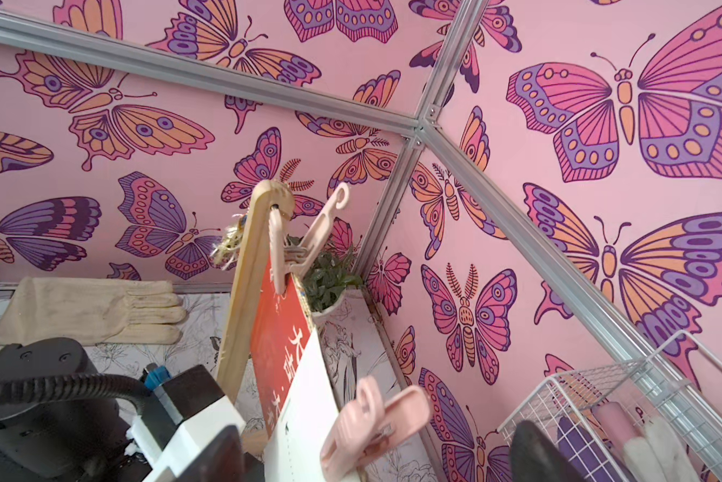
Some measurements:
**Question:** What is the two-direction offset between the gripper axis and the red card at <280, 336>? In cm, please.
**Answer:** Left: 6.5 cm; down: 7.1 cm

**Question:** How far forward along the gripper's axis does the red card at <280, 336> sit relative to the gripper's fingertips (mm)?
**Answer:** Roughly 121 mm

